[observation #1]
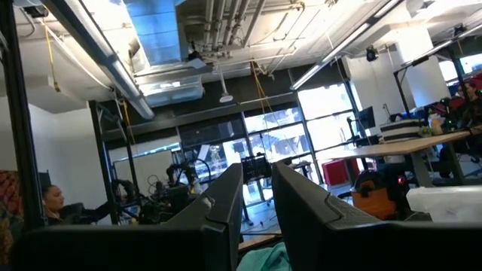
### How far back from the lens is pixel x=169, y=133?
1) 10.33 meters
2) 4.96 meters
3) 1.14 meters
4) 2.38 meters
2

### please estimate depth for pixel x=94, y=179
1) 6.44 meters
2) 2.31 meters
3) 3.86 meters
3

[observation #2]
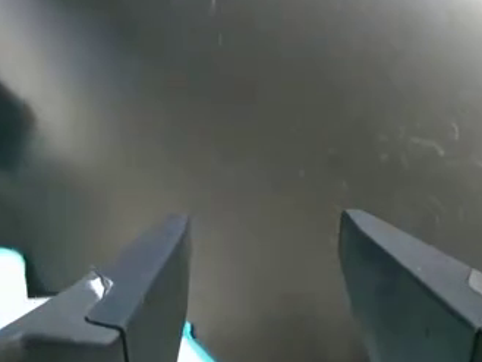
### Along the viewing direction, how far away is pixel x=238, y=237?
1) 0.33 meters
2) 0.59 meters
1

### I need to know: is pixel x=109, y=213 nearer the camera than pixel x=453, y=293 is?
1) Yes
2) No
2

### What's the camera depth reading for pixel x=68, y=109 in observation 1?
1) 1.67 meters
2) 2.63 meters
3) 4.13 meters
3

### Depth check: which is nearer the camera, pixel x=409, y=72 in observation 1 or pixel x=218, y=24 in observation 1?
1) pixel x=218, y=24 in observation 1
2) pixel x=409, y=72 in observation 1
1

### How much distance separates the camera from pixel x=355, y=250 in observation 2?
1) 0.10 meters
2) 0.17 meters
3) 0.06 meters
1

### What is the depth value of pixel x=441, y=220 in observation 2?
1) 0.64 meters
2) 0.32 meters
2

